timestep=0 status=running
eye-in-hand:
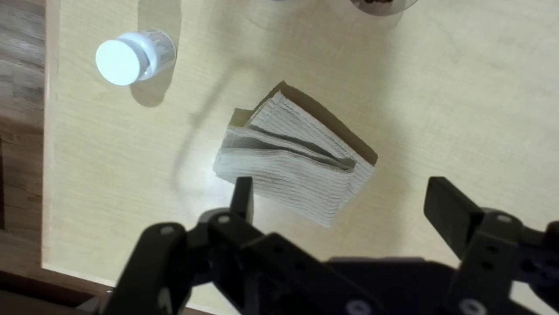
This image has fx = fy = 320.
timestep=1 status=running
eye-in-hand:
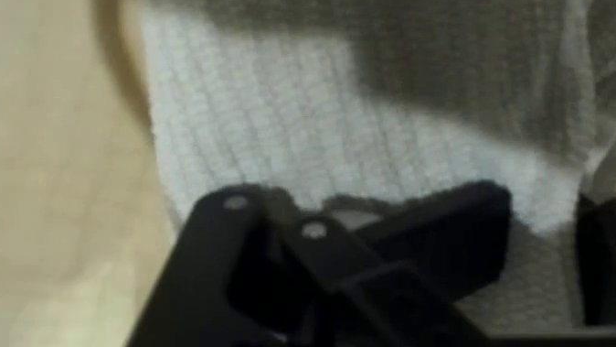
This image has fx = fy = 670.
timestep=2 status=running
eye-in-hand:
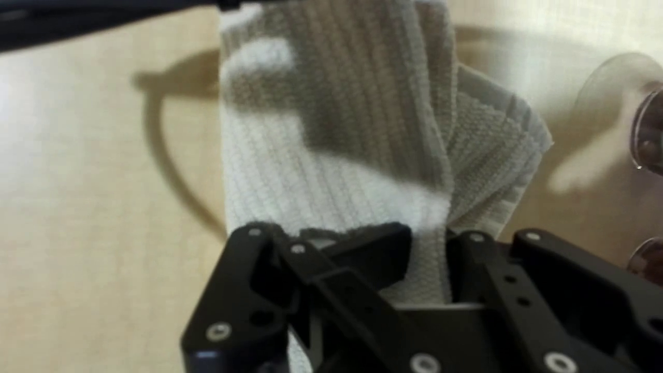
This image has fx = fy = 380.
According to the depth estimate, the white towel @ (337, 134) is 14.3 centimeters from the camera.
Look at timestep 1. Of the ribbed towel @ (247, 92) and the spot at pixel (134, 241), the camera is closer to the ribbed towel @ (247, 92).
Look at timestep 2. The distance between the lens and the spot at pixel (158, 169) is 14.3 centimeters.
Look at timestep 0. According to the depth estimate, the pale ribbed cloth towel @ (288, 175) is 44.5 centimeters from the camera.
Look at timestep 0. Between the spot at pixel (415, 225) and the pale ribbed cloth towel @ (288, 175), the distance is 22.0 centimeters.
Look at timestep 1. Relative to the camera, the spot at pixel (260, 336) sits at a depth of 9.6 centimeters.
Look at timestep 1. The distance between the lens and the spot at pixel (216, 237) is 11.8 centimeters.
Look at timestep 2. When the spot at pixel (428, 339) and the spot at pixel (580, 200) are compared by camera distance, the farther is the spot at pixel (580, 200).
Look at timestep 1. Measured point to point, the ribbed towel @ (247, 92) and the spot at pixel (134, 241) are 5.8 centimeters apart.
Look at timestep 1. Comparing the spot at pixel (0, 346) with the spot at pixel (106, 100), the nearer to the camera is the spot at pixel (106, 100).
